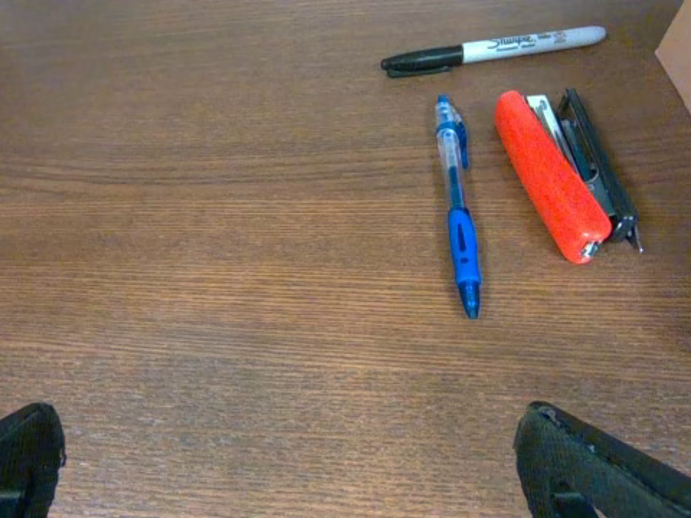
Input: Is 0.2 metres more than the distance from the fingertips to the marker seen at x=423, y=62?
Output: no
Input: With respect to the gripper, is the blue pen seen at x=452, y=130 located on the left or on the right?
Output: right
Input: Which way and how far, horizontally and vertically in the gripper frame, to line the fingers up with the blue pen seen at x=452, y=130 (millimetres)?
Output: 88 right and 23 up
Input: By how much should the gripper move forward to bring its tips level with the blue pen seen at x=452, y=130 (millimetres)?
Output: 195
